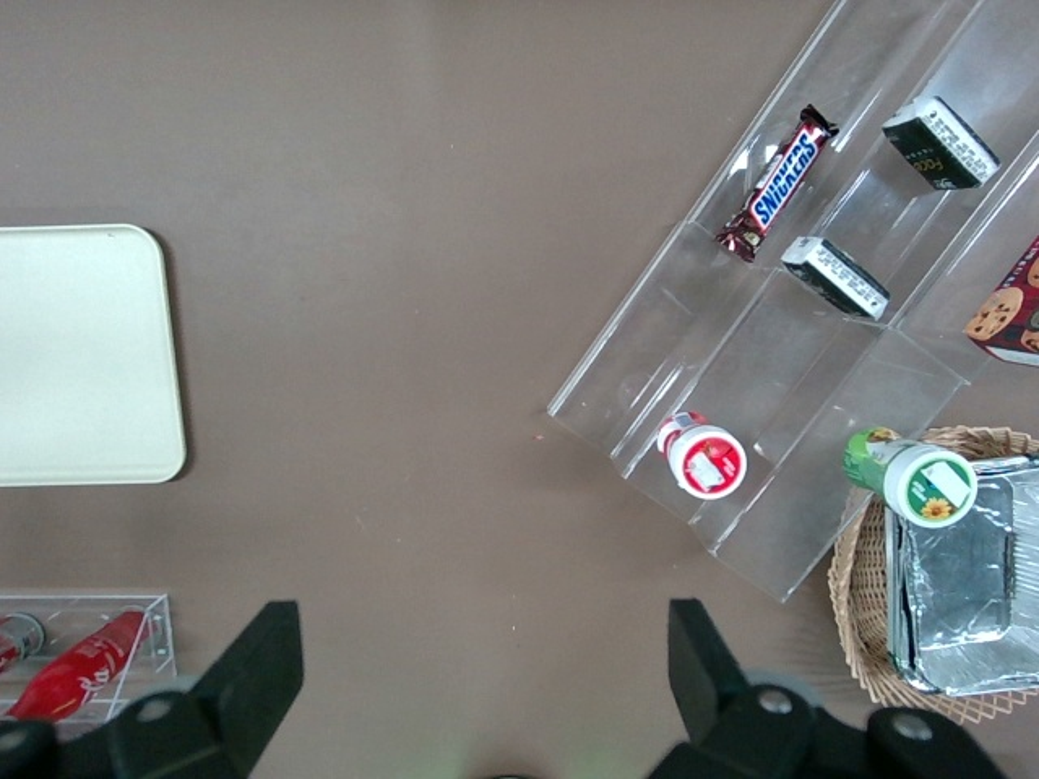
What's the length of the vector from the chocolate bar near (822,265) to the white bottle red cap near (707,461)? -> Approximately 17.1 centimeters.
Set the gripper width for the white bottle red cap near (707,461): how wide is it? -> Approximately 4.7 centimeters.
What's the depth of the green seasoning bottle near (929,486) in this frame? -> Approximately 39.4 centimeters.
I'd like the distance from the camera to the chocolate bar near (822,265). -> Approximately 47.1 centimeters.
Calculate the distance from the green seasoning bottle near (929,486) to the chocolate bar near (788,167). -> Approximately 26.3 centimeters.
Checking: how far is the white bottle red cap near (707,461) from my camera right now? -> Approximately 43.6 centimeters.
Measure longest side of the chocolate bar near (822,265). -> Approximately 8.4 centimeters.
